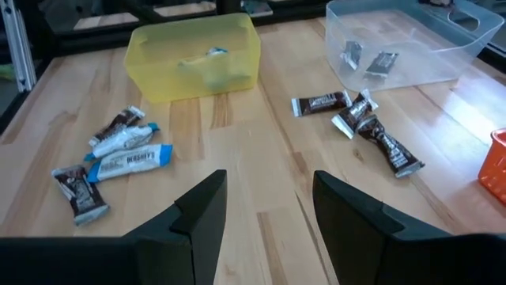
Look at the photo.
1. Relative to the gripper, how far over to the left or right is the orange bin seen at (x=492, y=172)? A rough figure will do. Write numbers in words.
twenty-two centimetres to the right
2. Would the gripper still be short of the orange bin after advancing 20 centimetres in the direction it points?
nope
